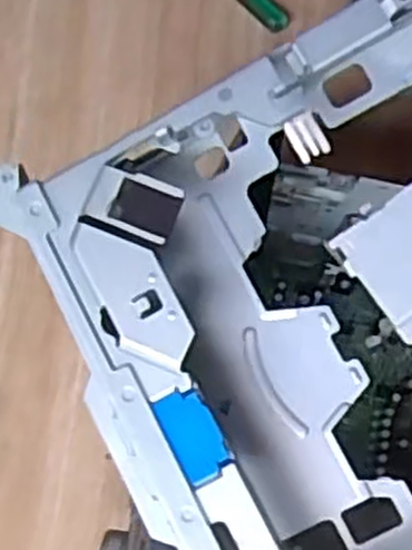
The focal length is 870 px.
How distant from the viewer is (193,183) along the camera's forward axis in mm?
233

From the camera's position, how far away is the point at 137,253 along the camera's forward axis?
0.662 ft

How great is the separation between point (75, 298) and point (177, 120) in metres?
0.05

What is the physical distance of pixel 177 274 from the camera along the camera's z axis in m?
0.23

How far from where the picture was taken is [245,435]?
0.713 ft

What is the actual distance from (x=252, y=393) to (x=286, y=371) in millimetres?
10

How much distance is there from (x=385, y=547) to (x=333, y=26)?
0.12 metres

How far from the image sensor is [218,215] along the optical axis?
230 millimetres

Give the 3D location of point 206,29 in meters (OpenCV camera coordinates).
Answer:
(0.000, -0.142, 0.519)

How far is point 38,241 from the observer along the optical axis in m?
0.21

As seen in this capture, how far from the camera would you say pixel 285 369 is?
0.720 ft

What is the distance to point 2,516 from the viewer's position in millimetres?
417

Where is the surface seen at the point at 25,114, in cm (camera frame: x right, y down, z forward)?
(-10.2, -8.9, 49.1)

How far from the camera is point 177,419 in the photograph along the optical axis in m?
0.20

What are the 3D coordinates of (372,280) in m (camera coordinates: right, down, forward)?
(0.040, 0.001, 0.211)
